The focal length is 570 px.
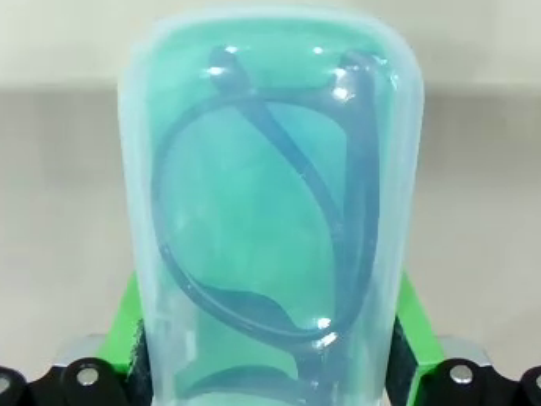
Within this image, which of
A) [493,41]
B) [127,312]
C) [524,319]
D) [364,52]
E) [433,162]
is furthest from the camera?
[524,319]

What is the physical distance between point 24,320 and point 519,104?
39.9 cm

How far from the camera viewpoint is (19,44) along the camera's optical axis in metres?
0.238

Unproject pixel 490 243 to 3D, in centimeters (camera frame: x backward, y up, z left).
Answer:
(-38.6, -3.1, -15.8)

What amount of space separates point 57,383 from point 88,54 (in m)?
0.178

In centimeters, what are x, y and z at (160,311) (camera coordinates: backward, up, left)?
(-11.8, -2.3, 2.3)

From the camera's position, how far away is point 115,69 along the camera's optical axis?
0.807ft

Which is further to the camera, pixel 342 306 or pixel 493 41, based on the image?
pixel 493 41

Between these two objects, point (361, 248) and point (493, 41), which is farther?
point (493, 41)

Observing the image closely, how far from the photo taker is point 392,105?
0.104 m

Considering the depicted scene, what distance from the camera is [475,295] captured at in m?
0.407

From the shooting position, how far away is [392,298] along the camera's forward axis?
119 mm

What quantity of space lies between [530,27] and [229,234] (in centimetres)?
19.9

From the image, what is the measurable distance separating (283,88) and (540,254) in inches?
14.05

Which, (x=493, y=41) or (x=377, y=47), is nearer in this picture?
(x=377, y=47)

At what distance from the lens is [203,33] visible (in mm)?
102

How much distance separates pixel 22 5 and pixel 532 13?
23.4 cm

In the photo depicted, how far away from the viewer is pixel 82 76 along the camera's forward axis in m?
0.248

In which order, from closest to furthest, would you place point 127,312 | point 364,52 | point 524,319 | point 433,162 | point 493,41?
point 364,52 → point 127,312 → point 493,41 → point 433,162 → point 524,319

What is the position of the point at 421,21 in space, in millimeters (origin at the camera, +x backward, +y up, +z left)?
(-234, 79, -67)

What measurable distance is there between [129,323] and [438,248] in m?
0.305

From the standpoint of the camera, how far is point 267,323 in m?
0.118

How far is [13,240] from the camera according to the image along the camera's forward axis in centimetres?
38.2
